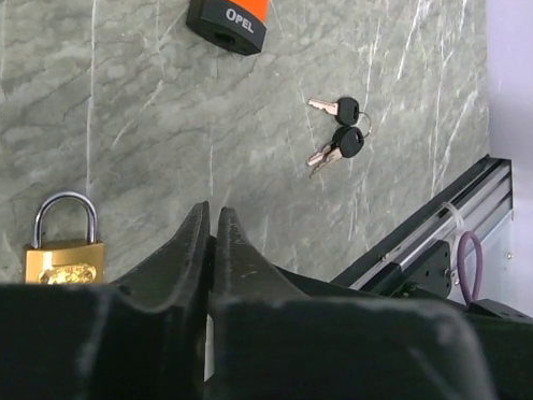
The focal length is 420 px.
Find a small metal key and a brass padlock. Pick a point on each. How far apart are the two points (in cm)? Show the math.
Small metal key: pixel (347, 143), depth ≈ 32.2 cm
Brass padlock: pixel (72, 261), depth ≈ 20.1 cm
Offset in the image plane ≈ 17.6 cm
Depth offset = 32.2 − 20.1 = 12.1 cm
Distance = √(offset in the image plane² + depth offset²) = √(17.6² + 12.1²) = 21.4 cm
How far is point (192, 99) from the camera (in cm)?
24.6
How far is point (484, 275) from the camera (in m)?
0.548
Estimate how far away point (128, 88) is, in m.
0.221
